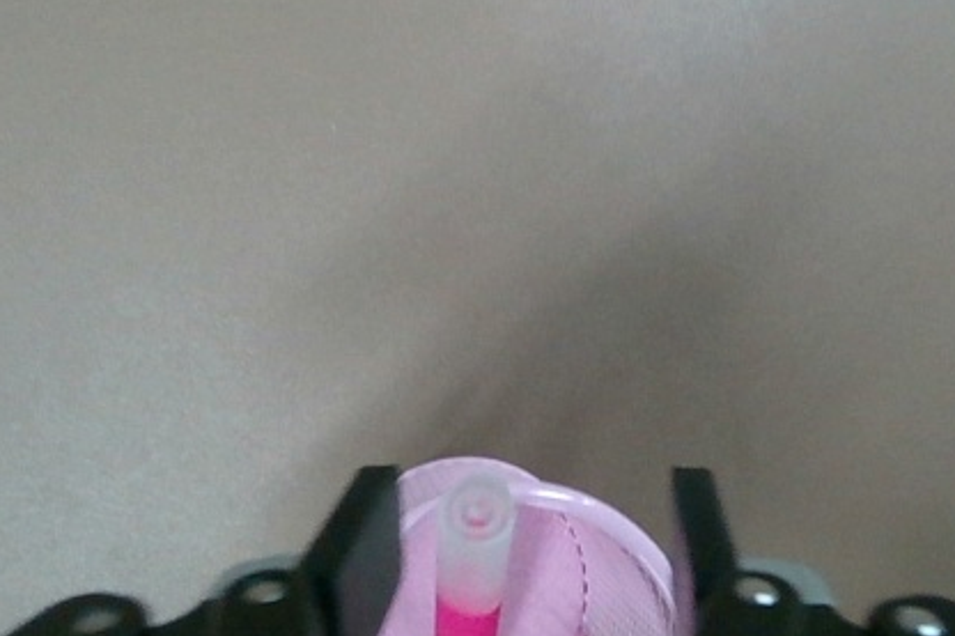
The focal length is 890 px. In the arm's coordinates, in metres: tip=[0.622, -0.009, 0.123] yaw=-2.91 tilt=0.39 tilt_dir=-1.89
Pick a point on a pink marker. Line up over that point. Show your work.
Pink marker: at (478, 513)
Going straight down, the gripper lands at: (523, 539)
Offset right in the picture ≈ -0.008 m
Offset up in the picture ≈ 0.004 m
Picture right, in the arm's axes = (cos(yaw), sin(yaw)) = (cos(-2.91), sin(-2.91)) = (-0.973, -0.230)
Picture up, in the arm's axes = (-sin(yaw), cos(yaw)) = (0.230, -0.973)
Move = offset right × picture right + offset up × picture up = -0.008 × (-0.973, -0.230) + 0.004 × (0.230, -0.973) = (0.009, -0.002) m
Target = tip + move = (0.622, -0.009) + (0.009, -0.002) = (0.631, -0.011) m
Distance to move = √(0.009² + (-0.002)²) = 0.009 m
Already lined up (within 0.02 m)? 0.009 < 0.02, so yes
